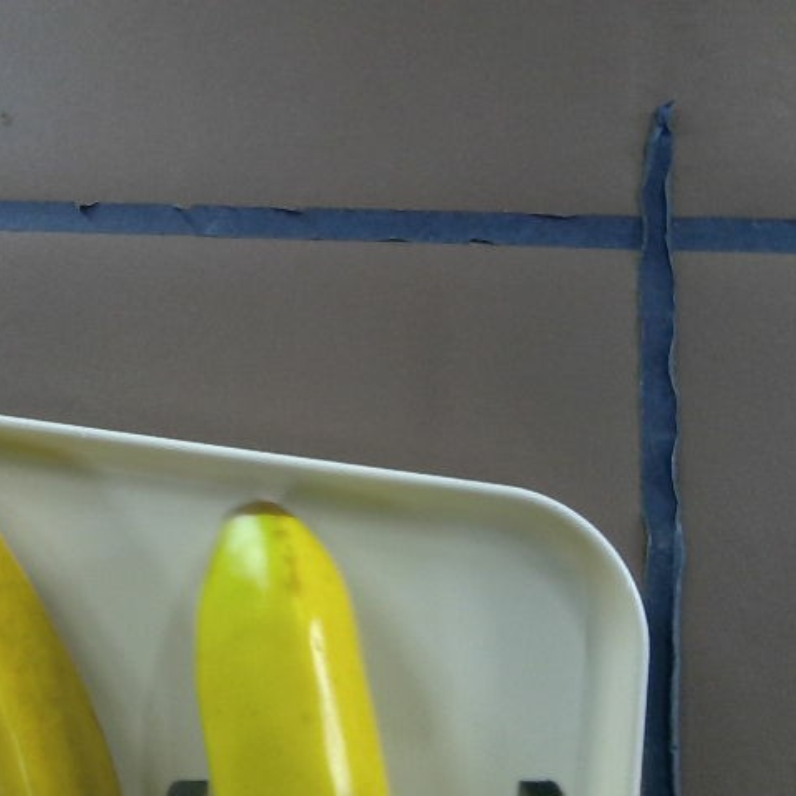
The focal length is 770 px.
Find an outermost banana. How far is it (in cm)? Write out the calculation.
Location: (286, 664)
Edge pixels: (197, 666), (359, 645)
Apparent size = √((359 - 197)² + (666 - 645)²) = 163 px
Physical size ≈ 3.6 cm
Distance = focal length · physical size / apparent size = 770 · 3.6 / 163 = 17.0 cm
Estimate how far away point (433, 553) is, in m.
0.20
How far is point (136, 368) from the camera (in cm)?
22.0
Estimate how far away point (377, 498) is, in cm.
19.9
